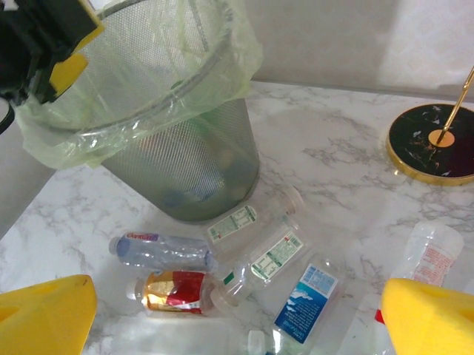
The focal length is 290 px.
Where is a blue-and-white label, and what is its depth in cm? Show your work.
Pixel: (297, 318)
Edges: (288, 334), (325, 272)
Size in the image = √((325 − 288)² + (334 − 272)²) = 72 px
Real size ≈ 8.8 cm
Depth = focal length × real size / size in the image = 290 × 8.8 / 72 = 35.4 cm
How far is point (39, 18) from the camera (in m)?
0.25
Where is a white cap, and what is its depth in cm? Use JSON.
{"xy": [255, 340], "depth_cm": 36.5}
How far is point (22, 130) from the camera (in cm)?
30.4
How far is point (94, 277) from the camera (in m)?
0.52
